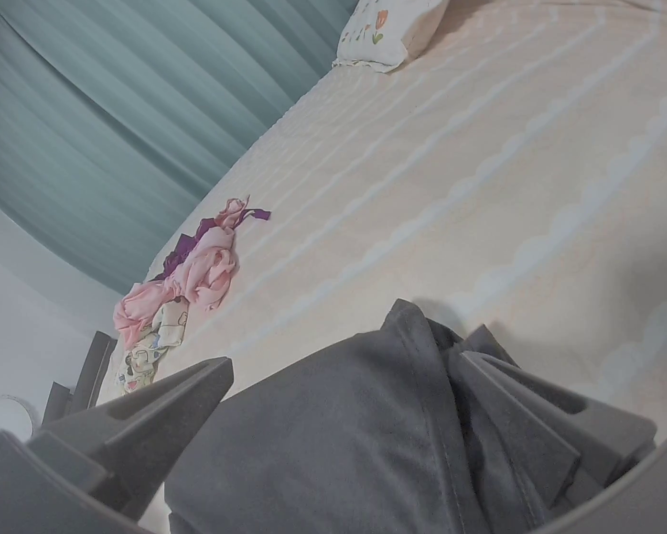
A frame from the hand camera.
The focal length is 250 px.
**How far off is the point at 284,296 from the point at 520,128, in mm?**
274

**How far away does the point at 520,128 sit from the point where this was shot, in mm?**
153

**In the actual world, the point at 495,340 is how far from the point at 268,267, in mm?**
268

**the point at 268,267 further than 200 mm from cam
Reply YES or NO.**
YES

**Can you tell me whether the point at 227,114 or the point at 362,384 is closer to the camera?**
point at 362,384

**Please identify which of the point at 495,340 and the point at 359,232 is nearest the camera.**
point at 495,340

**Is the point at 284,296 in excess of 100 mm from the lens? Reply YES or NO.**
YES

